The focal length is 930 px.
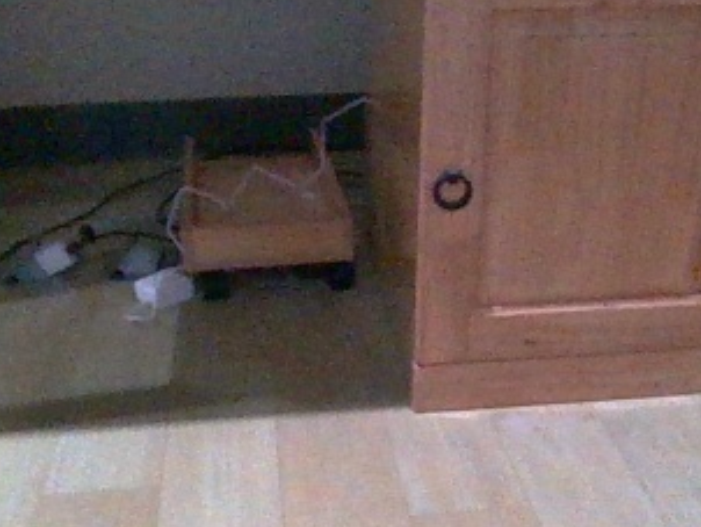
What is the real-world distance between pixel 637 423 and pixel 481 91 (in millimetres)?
416

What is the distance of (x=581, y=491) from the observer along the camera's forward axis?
94.7 centimetres

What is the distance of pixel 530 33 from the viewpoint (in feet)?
3.089

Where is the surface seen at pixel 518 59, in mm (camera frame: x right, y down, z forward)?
(169, -202, 950)

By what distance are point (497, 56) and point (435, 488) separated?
17.58 inches

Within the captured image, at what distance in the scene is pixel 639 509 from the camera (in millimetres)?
918

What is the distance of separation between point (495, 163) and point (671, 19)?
223 millimetres

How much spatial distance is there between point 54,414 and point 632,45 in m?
0.774

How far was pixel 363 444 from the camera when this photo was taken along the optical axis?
1.034 m

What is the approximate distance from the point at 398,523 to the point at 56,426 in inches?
17.22

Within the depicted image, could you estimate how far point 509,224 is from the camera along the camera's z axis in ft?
3.323

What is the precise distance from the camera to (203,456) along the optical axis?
1.025 meters

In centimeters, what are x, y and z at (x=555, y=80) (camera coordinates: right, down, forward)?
(20.9, -18.4, 96.2)

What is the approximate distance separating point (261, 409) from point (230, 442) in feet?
0.234

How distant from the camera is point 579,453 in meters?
1.001

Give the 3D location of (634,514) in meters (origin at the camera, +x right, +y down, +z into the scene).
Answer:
(0.291, 0.256, 0.914)

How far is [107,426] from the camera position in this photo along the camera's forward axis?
108.3 cm

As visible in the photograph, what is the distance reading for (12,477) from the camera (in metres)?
1.005
